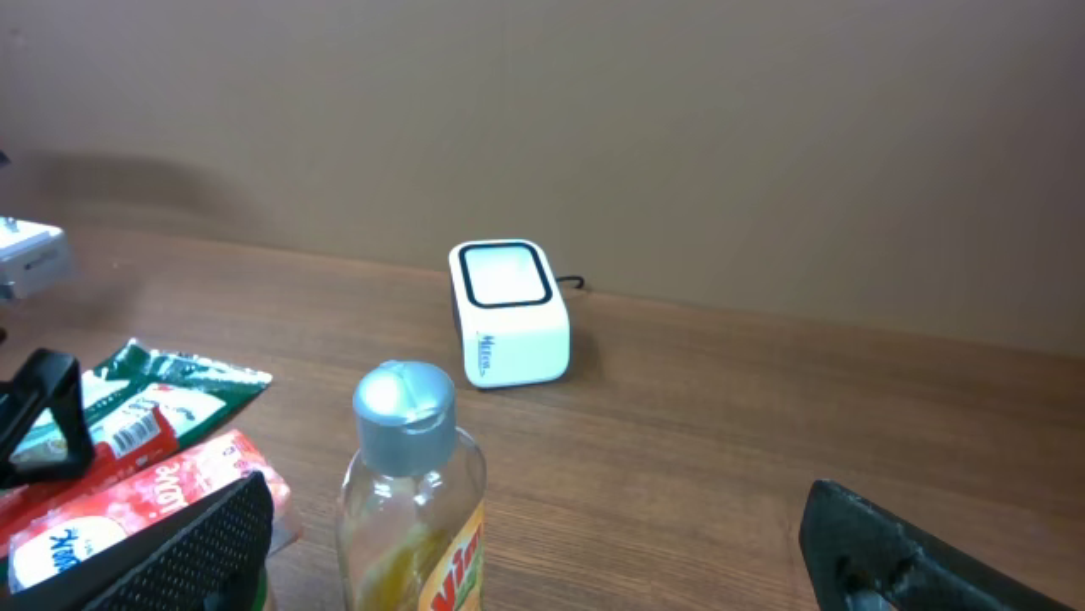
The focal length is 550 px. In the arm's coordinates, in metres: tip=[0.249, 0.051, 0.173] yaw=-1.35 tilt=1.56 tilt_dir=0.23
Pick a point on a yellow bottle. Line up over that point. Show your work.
Yellow bottle: pixel (409, 520)
Where the gripper would land: below the picture
Gap right in the picture ≈ -0.038 m
Gap up in the picture ≈ 0.057 m
Picture right, in the arm's axes = (cos(yaw), sin(yaw)) = (cos(-1.35), sin(-1.35)) = (0.219, -0.976)
Picture up, in the arm's axes = (-sin(yaw), cos(yaw)) = (0.976, 0.219)
Move = gap right × picture right + gap up × picture up = -0.038 × (0.219, -0.976) + 0.057 × (0.976, 0.219) = (0.047, 0.050) m
Goal = tip + move = (0.249, 0.051) + (0.047, 0.050) = (0.296, 0.101) m
Length of the move = √(0.047² + 0.050²) = 0.069 m
Already lined up (within 0.02 m)? 0.069 ≥ 0.02, so no
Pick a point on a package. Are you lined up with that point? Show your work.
Package: pixel (85, 526)
Where the gripper would land: below the picture
Gap right in the picture ≈ -0.147 m
Gap up in the picture ≈ 0.059 m
Picture right, in the arm's axes = (cos(yaw), sin(yaw)) = (cos(-1.35), sin(-1.35)) = (0.219, -0.976)
Picture up, in the arm's axes = (-sin(yaw), cos(yaw)) = (0.976, 0.219)
Move = gap right × picture right + gap up × picture up = -0.147 × (0.219, -0.976) + 0.059 × (0.976, 0.219) = (0.025, 0.156) m
Goal = tip + move = (0.249, 0.051) + (0.025, 0.156) = (0.274, 0.207) m
Length of the move = √(0.025² + 0.156²) = 0.158 m
Lined up (within 0.02 m)? 0.158 ≥ 0.02, so no
